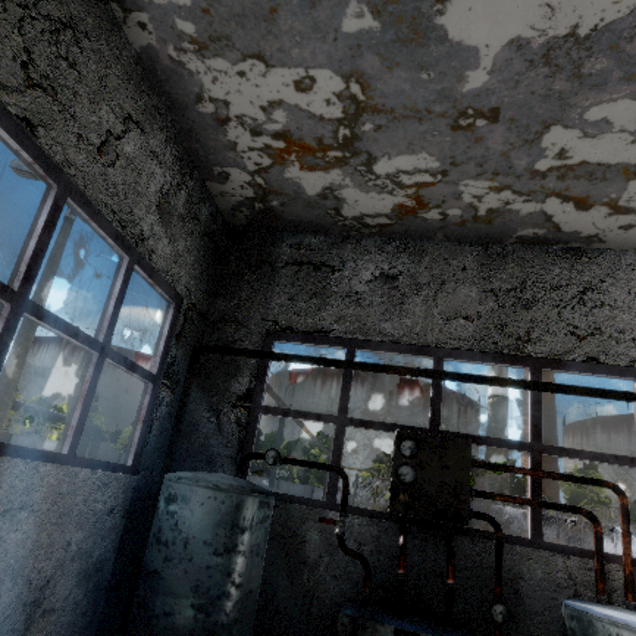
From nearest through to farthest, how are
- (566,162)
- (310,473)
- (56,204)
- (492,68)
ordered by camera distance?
1. (56,204)
2. (492,68)
3. (566,162)
4. (310,473)

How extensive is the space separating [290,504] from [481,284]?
4303mm

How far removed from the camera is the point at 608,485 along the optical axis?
232 inches

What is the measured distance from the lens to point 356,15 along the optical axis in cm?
441

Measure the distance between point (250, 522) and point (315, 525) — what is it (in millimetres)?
1295

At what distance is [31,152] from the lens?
3.80 meters

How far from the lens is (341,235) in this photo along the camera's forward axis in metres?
7.96

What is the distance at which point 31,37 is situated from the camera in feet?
12.0

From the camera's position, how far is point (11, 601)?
3.90 meters

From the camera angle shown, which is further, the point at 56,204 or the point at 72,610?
the point at 72,610

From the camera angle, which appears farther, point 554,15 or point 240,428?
point 240,428

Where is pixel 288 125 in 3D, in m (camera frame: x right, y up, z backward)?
(-0.38, 2.35, -5.79)

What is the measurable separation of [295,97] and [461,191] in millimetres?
2595

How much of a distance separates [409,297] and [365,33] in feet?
12.6

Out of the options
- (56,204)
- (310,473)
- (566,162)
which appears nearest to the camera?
(56,204)

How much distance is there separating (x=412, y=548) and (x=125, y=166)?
19.0 feet

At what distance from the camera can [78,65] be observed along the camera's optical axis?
166 inches

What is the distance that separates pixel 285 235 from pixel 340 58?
11.7ft

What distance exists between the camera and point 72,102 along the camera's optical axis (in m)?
4.18

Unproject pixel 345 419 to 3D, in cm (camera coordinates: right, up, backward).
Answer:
(38, -148, -684)

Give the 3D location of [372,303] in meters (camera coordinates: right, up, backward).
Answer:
(0.82, 0.22, -7.43)

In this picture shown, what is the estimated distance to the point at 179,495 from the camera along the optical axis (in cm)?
528

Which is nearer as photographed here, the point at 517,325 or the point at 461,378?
the point at 461,378
